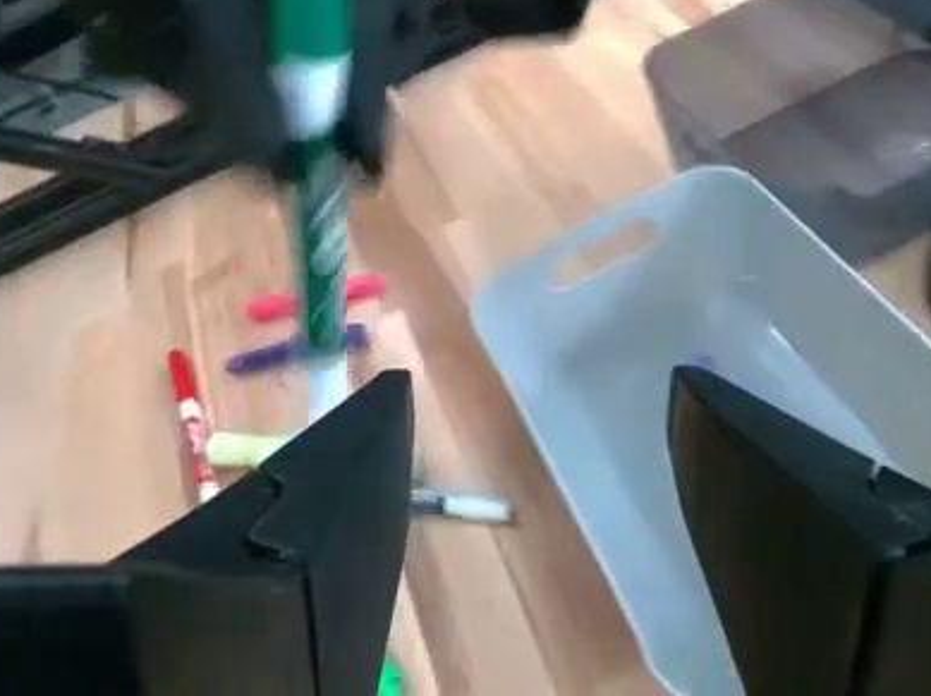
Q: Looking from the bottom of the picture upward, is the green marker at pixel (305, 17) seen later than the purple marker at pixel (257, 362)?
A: Yes.
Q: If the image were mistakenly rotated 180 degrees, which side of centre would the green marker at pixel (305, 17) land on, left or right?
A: Right.
